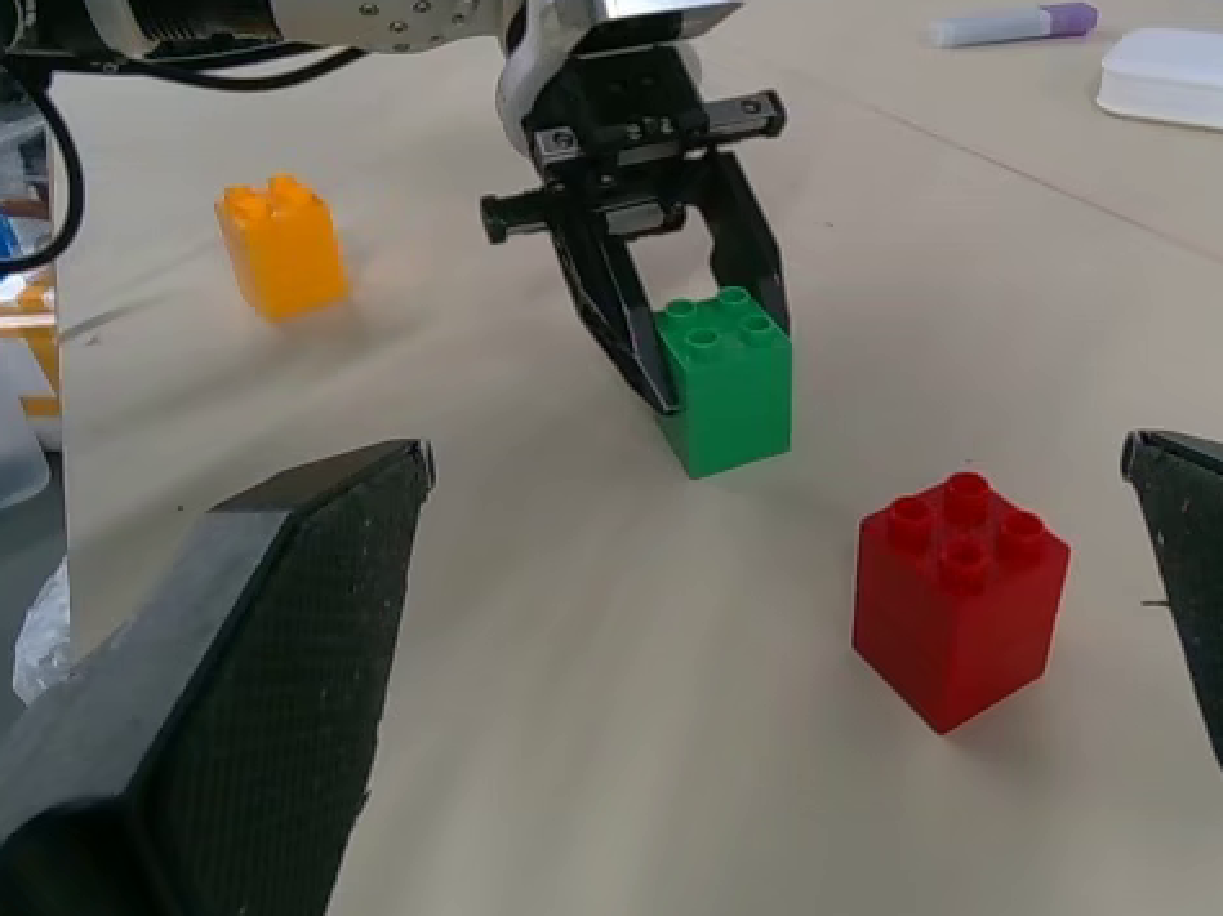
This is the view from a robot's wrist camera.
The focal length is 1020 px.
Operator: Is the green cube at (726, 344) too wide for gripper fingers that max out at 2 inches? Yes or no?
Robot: No.
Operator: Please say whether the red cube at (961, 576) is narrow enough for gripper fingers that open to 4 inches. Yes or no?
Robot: Yes.
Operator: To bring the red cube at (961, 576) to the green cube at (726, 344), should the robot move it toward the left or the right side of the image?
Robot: left
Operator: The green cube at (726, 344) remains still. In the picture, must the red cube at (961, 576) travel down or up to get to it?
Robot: up
